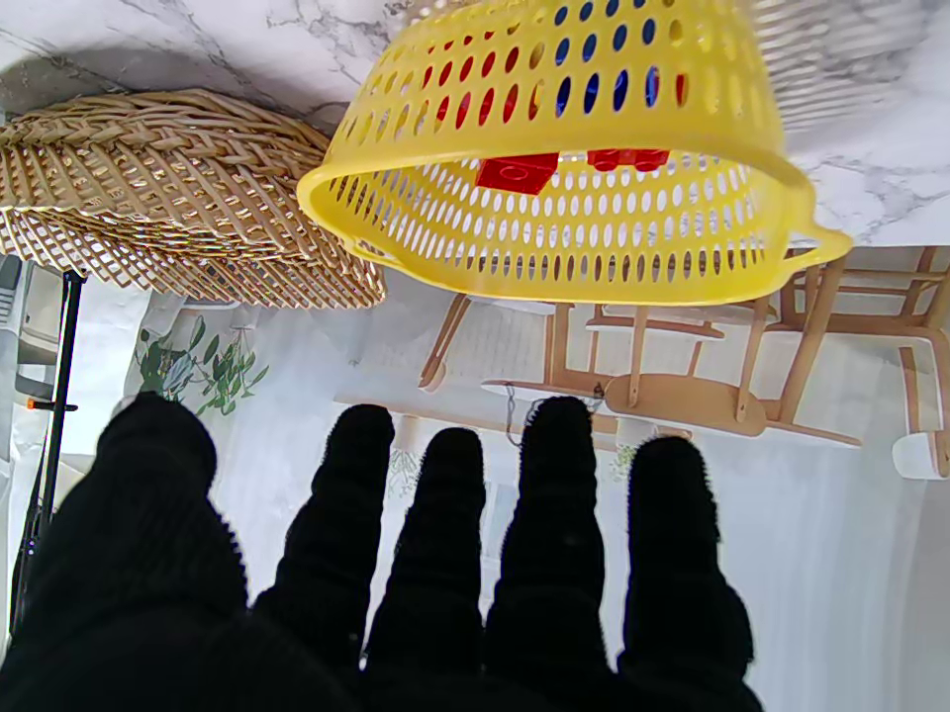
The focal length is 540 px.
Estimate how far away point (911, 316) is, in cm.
56.9
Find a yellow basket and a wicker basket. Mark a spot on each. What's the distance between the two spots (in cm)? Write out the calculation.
Yellow basket: pixel (579, 188), depth ≈ 26.6 cm
Wicker basket: pixel (164, 191), depth ≈ 24.3 cm
Offset across the image ≈ 19.5 cm
Depth offset = 26.6 - 24.3 = 2.3 cm
Straight-line distance = sqrt(offset across the image^2 + depth offset^2) = sqrt(19.5^2 + 2.3^2) = 19.6 cm
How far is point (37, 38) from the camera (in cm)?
24.0
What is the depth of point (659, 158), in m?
0.215
